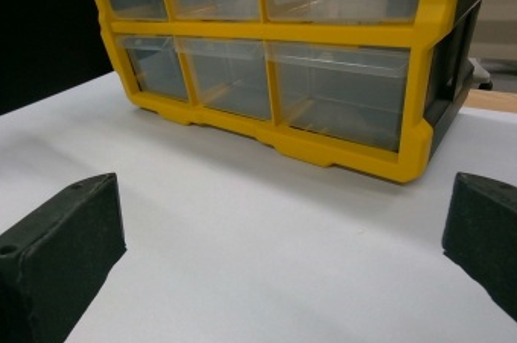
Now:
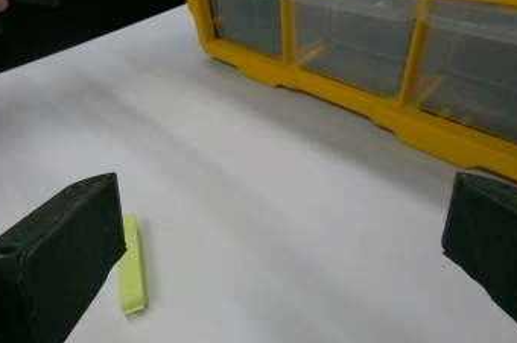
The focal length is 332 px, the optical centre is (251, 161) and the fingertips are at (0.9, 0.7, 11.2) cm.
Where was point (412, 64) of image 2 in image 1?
[273, 91]
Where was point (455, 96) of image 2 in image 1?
[318, 114]
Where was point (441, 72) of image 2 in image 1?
[310, 98]
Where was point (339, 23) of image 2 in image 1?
[236, 69]
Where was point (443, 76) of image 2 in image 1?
[311, 101]
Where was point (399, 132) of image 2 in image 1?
[277, 146]
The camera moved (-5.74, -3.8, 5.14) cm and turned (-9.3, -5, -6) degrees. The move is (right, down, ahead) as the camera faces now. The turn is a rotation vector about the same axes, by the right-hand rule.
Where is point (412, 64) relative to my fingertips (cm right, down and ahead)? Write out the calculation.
Match in image 1: (273, 91)
Lens distortion: small
With the camera's turn undone = (273, 91) rotated by (9.3, 5, 6) degrees = (315, 36)
Shift in x = 315 − 412 = -97 px
Pixels from centre = 315 − 251 = 64 px
Depth = (focal length × move right − pixels from centre × move ahead) / shift = (332 × (-5.74) − 64 × 5.14) / (-97) = (-1905.68 − 328.96) / (-97) = -2234.64 / (-97) = 23.0 cm
Right of the camera ≈ 11.3 cm
Down from the camera ≈ -6.9 cm
Offset = (right, down, depth) − fingertips = (11.3, -6.9, 23.0) − (0.9, 0.7, 11.2) = (10.4, -7.6, 11.8) cm
Between the fingers? no
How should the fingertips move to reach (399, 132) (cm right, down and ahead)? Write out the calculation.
Match in image 1: (277, 146)
Lens distortion: small
With the camera's turn undone = (277, 146) rotated by (9.3, 5, 6) degrees = (312, 95)
Shift in x = 312 − 399 = -87 px
Pixels from centre = 312 − 251 = 61 px
Depth = (focal length × move right − pixels from centre × move ahead) / shift = (332 × (-5.74) − 61 × 5.14) / (-87) = (-1905.68 − 313.54) / (-87) = -2219.22 / (-87) = 25.5 cm
Right of the camera = (x − centre x) × depth / focal length = (399 − 251) × 25.5 / 332 = 11.4 cm
Down from the camera = (y − centre y) × depth / focal length = (132 − 161) × 25.5 / 332 = -2.2 cm
Offset = (right, down, depth) − fingertips = (11.4, -2.2, 25.5) − (0.9, 0.7, 11.2) = (10.5, -2.9, 14.3) cm
Between the fingers? no
